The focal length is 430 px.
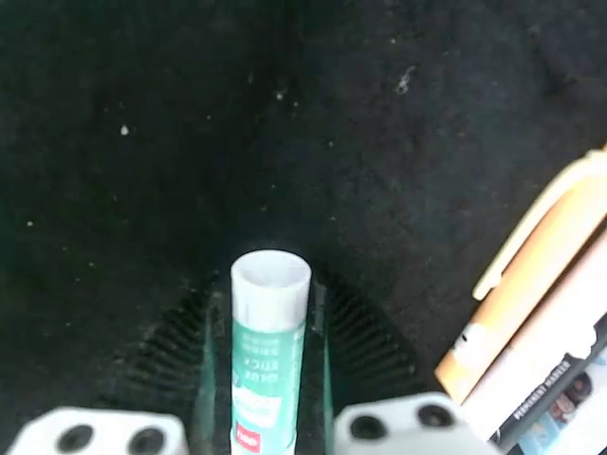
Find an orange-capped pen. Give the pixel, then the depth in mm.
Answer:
(531, 257), 116 mm

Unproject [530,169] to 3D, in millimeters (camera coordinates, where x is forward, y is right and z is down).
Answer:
(108, 58, -13)

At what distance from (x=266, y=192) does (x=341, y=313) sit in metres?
0.04

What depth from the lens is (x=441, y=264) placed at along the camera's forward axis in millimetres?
120

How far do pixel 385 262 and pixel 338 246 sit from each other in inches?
0.56

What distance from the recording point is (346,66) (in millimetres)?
97

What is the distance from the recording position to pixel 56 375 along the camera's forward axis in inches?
5.57

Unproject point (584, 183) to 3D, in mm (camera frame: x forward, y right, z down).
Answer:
(107, 71, -9)

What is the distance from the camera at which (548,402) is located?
13.3 cm

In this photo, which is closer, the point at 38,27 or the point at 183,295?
the point at 38,27

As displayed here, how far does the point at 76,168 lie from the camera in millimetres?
109

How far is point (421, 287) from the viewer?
4.86 inches

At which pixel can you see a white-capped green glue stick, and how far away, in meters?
(270, 364), 0.110 meters

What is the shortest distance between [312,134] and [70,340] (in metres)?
0.10

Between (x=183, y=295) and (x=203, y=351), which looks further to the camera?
(x=183, y=295)

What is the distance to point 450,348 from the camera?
0.13m

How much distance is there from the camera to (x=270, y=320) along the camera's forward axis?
0.349 feet

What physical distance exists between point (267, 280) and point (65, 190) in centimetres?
5.8
